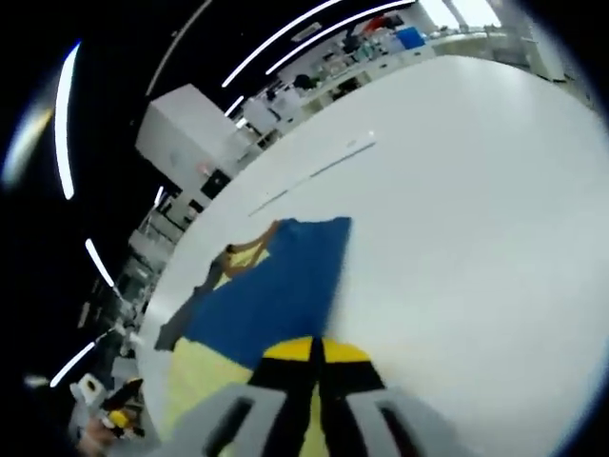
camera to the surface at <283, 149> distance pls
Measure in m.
0.628 m.
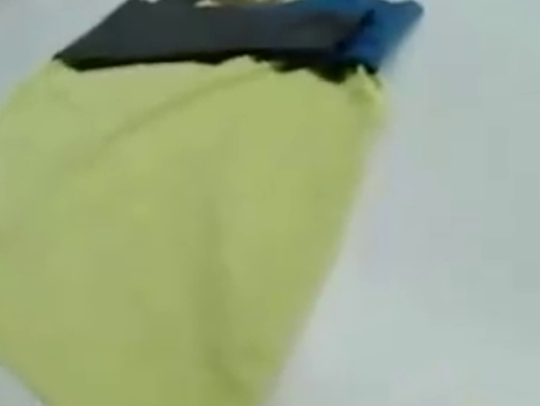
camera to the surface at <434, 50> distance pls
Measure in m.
0.260 m.
